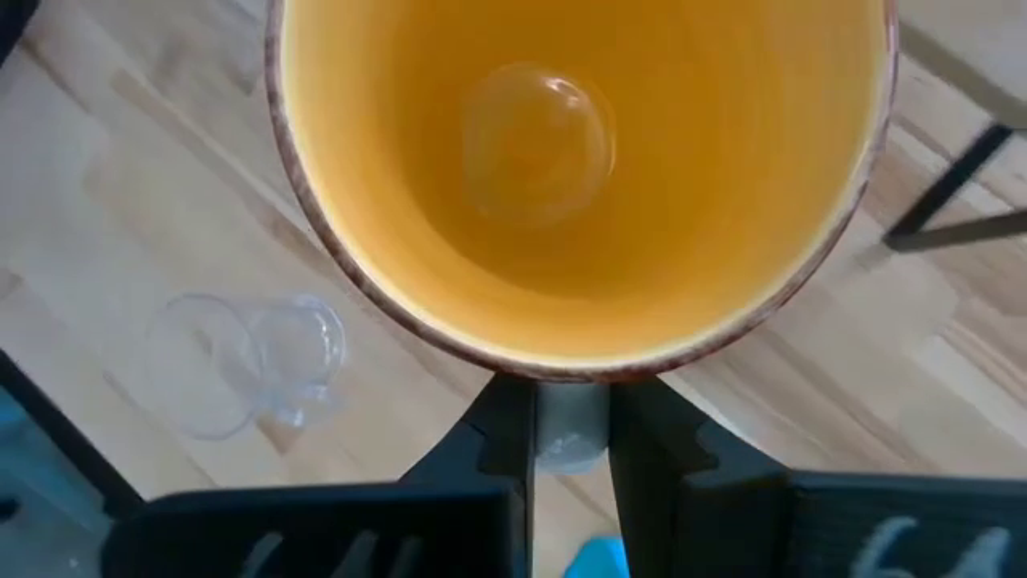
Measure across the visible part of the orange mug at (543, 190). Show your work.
Actual size ≈ 7.3 cm
Endpoints: (296, 190), (862, 190)
Apparent size = 862 - 296 = 566 px
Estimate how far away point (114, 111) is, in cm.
36.4
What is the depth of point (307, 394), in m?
0.341
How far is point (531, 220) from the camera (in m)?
0.147
